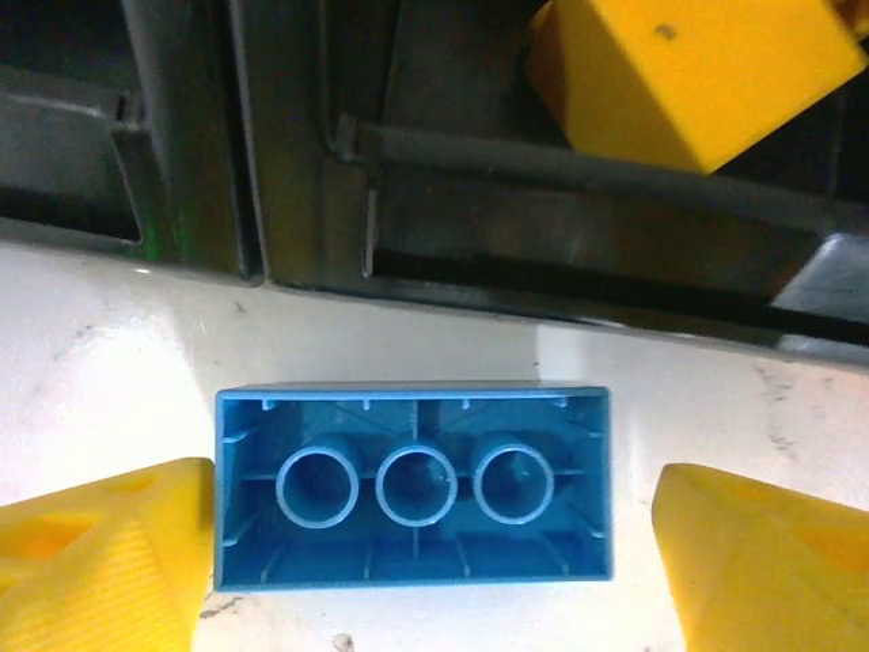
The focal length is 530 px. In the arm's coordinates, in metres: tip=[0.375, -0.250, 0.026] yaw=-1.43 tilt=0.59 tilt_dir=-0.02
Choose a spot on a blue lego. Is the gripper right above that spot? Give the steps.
Blue lego: at (410, 485)
Spot straight below the gripper: (438, 489)
Error right in the image: about -0.005 m
Error up in the image: about 0.000 m
Image right, in the arm's axes = (cos(yaw), sin(yaw)) = (cos(-1.43), sin(-1.43)) = (0.140, -0.990)
Image up, in the arm's axes = (-sin(yaw), cos(yaw)) = (0.990, 0.140)
Move = error right * image right + error up * image up = -0.005 * (0.140, -0.990) + 0.000 * (0.990, 0.140) = (-0.001, 0.005) m
New position = tip + move = (0.375, -0.250) + (-0.001, 0.005) = (0.374, -0.245) m
Distance to move = sqrt((-0.001)^2 + 0.005^2) = 0.005 m
Lined up (within 0.02 m)? 0.005 < 0.02, so yes
